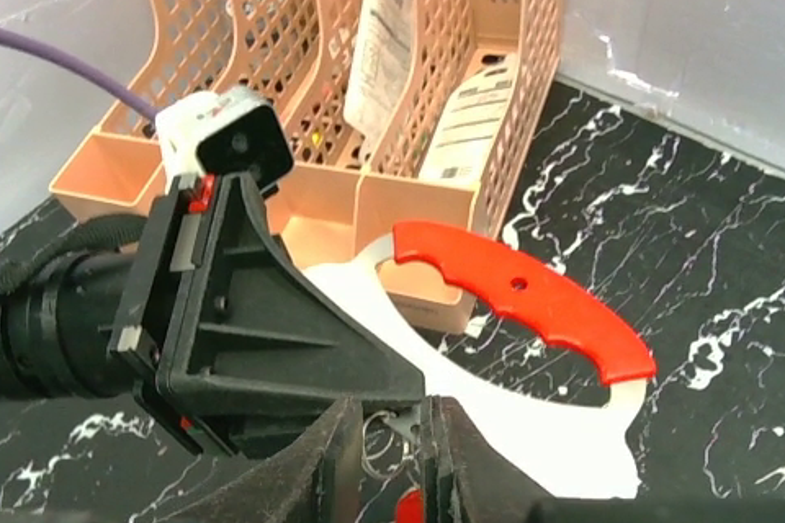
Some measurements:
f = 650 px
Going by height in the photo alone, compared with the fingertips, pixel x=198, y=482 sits lower.
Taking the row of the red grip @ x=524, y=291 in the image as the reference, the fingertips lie below it.
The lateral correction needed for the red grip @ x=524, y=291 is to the right.
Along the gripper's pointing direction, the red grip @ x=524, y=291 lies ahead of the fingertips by 0.077 m.
